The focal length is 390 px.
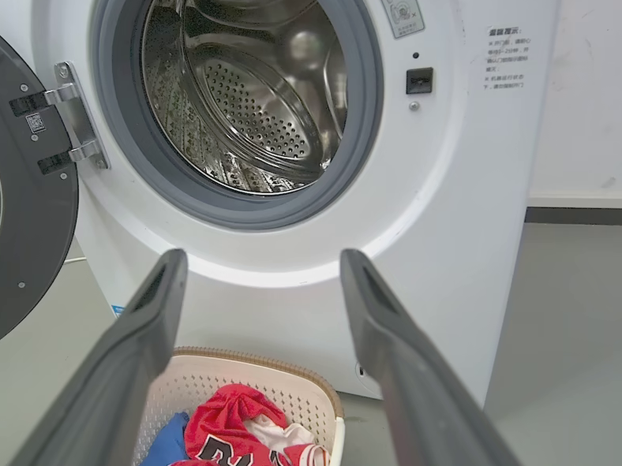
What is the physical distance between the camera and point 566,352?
68.8 centimetres

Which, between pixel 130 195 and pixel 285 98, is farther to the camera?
pixel 285 98

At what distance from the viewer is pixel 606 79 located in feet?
2.71

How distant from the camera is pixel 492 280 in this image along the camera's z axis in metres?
0.44

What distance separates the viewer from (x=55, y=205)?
459mm

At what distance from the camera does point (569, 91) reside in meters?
0.85

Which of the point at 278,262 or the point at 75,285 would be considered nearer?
the point at 278,262

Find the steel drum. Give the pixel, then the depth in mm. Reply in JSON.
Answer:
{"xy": [260, 93], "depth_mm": 792}

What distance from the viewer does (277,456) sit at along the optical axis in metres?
0.48

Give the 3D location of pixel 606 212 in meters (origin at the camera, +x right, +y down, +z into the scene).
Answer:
(0.665, -0.046, 0.965)

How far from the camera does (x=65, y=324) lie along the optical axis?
862 millimetres

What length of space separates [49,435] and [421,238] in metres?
0.41

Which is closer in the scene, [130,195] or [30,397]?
[130,195]

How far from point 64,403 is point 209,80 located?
83.8 cm

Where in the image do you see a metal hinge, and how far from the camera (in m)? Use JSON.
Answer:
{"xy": [75, 120], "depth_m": 0.467}

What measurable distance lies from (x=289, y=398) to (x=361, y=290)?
496 millimetres

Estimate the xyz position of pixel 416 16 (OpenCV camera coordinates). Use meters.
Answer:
(0.086, -0.181, 0.340)

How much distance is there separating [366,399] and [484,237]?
0.35m

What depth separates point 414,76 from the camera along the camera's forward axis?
36.5 cm
